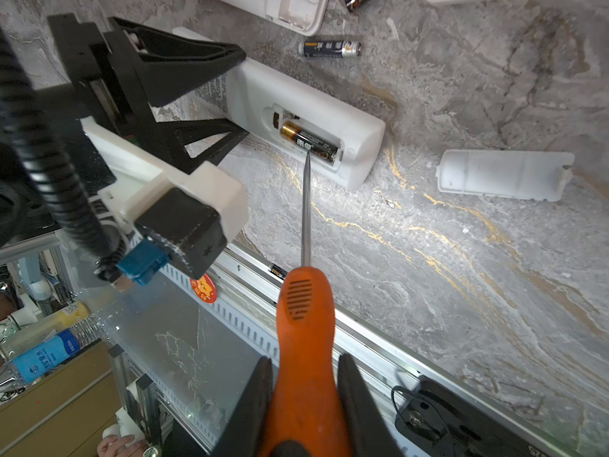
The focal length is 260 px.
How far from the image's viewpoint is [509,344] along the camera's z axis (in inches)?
7.09

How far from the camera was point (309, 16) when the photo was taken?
0.541 ft

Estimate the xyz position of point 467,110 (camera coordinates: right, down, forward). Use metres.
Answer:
(0.094, -0.064, 0.148)

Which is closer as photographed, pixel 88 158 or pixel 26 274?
pixel 88 158

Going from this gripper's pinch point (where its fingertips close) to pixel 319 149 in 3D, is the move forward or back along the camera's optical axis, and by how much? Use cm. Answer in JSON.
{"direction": "forward", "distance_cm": 8.3}

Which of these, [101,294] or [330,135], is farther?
[101,294]

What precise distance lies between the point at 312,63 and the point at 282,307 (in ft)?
0.542

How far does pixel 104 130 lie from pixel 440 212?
0.665 feet

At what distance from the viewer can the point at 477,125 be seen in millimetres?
148

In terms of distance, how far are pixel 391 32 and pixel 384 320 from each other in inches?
7.90

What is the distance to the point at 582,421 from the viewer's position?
174 millimetres

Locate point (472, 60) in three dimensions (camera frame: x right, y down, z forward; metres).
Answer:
(0.092, -0.086, 0.139)

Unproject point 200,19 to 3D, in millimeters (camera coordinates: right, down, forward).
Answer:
(-89, -169, 216)

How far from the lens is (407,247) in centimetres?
19.3

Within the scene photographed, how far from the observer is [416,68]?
15.3cm

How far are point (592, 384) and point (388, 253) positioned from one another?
0.463ft

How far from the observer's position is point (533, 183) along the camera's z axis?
142mm

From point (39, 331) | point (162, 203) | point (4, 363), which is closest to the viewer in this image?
point (162, 203)

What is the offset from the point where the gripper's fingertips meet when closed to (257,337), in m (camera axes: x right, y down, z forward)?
(-0.059, 0.083, 0.237)

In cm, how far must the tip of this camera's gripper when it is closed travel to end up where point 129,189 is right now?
12.3

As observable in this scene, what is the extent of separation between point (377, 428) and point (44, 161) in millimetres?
112

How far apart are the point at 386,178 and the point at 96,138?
0.569 ft

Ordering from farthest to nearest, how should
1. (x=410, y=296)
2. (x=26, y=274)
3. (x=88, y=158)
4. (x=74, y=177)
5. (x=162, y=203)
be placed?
1. (x=26, y=274)
2. (x=410, y=296)
3. (x=88, y=158)
4. (x=162, y=203)
5. (x=74, y=177)

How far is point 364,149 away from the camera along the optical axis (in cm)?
15.9

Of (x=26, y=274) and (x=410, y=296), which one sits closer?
(x=410, y=296)

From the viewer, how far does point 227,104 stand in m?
0.202

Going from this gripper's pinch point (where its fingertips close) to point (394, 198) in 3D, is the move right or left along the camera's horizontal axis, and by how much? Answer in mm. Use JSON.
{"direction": "right", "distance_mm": 68}
